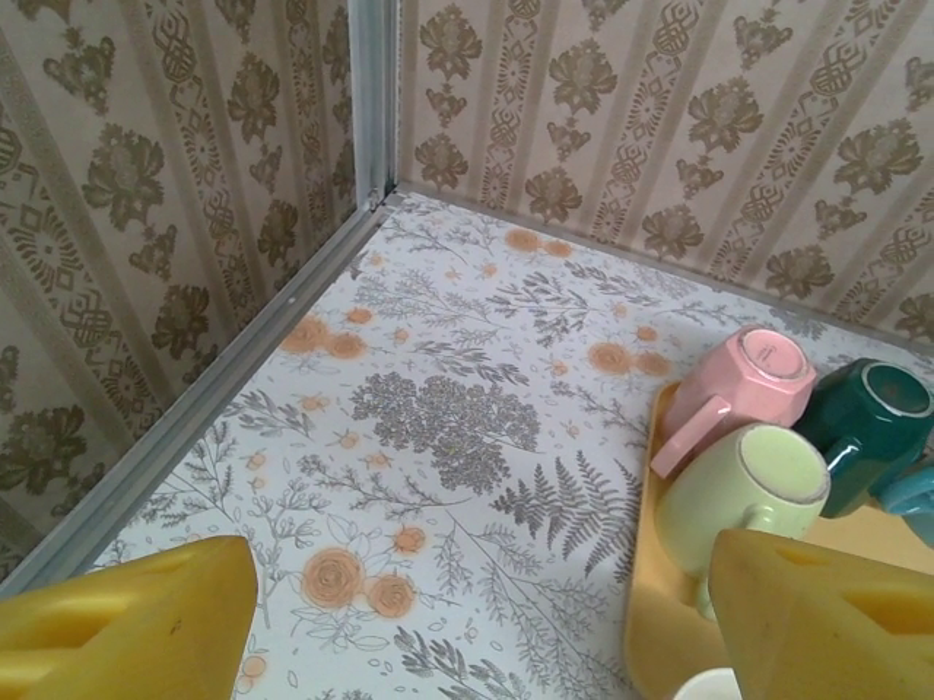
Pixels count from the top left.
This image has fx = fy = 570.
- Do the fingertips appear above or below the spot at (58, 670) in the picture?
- above
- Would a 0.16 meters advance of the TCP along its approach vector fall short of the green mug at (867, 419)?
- yes
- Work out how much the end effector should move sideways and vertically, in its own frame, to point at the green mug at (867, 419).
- right by 26.1 centimeters, down by 13.3 centimeters
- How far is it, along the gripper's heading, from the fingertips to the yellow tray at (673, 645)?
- 17.5 centimeters
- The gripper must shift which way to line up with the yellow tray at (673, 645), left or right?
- right
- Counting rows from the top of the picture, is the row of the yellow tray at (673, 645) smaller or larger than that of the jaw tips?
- larger
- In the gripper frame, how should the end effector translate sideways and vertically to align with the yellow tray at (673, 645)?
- right by 12.7 centimeters, down by 25.8 centimeters
